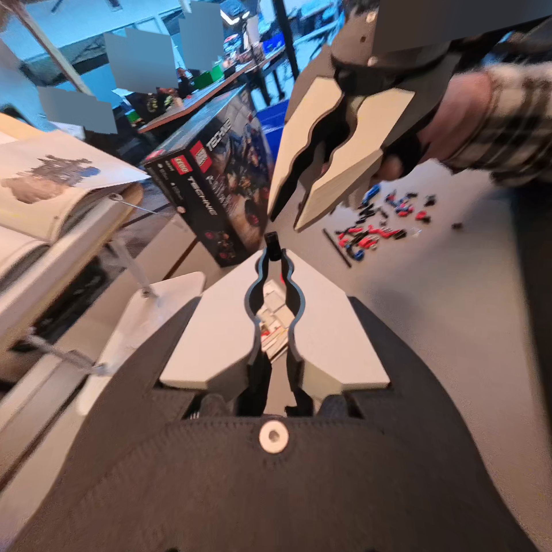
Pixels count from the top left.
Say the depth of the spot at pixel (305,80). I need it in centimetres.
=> It's 15.9 cm away.
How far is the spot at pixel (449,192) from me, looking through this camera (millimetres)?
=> Around 333 mm.
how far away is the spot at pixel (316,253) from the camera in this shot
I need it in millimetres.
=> I'd estimate 351 mm.
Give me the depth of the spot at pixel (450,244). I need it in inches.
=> I'd estimate 11.0 in.
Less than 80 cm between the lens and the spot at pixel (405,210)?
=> Yes.
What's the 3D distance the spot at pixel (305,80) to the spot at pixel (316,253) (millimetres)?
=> roughly 220 mm
